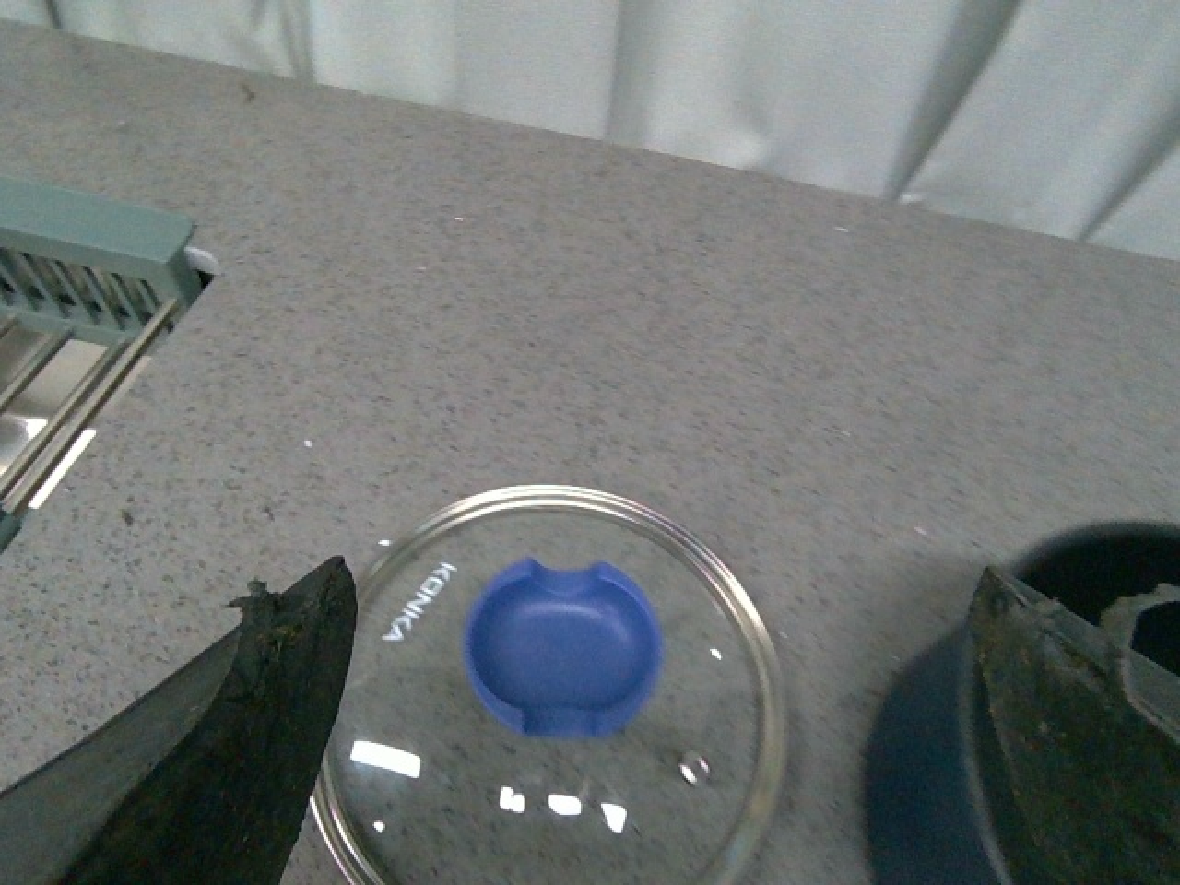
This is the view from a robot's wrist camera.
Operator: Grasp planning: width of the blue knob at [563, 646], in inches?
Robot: 2.3 inches.
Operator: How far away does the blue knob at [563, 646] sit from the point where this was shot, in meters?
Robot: 0.231 meters.
